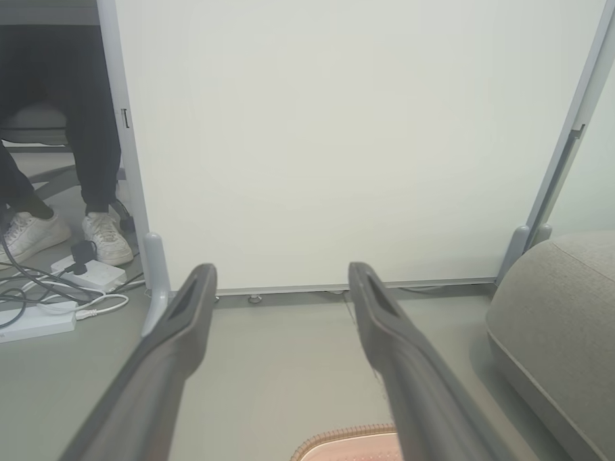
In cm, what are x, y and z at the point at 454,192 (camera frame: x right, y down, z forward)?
(36.1, -9.3, 83.9)

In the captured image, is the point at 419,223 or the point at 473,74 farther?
the point at 419,223

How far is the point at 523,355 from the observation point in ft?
2.003

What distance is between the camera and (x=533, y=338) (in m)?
0.591

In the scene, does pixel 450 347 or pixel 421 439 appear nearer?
pixel 421 439

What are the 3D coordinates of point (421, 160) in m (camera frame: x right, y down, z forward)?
(0.262, -0.160, 0.783)

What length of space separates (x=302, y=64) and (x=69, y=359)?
31.93 inches

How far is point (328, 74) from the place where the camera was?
0.663 metres

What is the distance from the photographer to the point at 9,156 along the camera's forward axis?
100.9cm

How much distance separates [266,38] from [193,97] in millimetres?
174

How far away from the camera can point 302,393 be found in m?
0.668

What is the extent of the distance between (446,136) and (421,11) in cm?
25.7

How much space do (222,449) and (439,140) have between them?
2.535 feet

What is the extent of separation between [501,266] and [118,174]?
123.3 centimetres

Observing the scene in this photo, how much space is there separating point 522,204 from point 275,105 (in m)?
0.694

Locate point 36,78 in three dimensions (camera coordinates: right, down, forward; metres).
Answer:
(-0.823, -0.469, 0.954)

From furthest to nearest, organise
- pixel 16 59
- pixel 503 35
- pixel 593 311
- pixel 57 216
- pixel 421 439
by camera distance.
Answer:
pixel 57 216 → pixel 16 59 → pixel 503 35 → pixel 593 311 → pixel 421 439

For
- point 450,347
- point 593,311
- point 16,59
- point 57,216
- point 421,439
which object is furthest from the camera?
point 57,216

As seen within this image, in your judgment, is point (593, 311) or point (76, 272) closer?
point (593, 311)

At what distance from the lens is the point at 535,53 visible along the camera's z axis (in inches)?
28.45

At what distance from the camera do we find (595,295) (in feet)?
1.657

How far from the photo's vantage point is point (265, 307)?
0.915 meters

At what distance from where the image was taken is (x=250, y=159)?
2.319ft
